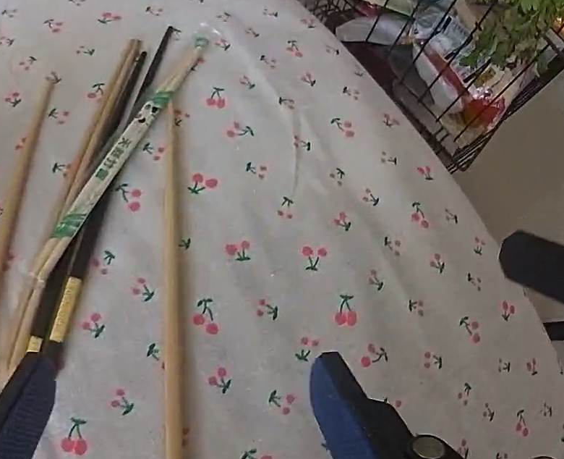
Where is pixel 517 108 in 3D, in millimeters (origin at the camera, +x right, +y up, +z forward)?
(277, 136, 446)

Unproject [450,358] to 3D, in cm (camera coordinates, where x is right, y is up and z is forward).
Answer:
(10.3, -7.3, 24.4)

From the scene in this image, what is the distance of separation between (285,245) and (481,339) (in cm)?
14.0

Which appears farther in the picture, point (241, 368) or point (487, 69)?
point (487, 69)

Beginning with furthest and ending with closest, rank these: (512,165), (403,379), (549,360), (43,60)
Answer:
(512,165), (549,360), (43,60), (403,379)

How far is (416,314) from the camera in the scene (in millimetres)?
250

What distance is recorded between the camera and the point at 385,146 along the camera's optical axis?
0.298 meters

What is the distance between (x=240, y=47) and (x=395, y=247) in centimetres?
17.6

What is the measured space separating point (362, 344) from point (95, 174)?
16.8cm

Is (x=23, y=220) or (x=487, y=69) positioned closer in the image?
(x=23, y=220)

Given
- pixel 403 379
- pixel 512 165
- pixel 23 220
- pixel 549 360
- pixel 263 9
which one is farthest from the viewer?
pixel 512 165

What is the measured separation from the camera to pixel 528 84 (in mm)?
430

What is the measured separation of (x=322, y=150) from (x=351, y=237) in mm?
61

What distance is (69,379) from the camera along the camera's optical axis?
0.180 meters

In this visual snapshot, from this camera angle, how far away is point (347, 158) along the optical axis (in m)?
0.288

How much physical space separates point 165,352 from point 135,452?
5.0 centimetres

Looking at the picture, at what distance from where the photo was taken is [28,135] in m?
0.223

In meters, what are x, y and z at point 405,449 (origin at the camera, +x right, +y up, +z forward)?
(0.026, -0.042, 0.078)

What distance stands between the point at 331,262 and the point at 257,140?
3.47 inches

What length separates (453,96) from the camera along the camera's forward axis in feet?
1.474

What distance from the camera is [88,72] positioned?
0.843ft

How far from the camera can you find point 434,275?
0.266 m

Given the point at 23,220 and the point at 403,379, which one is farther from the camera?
the point at 403,379
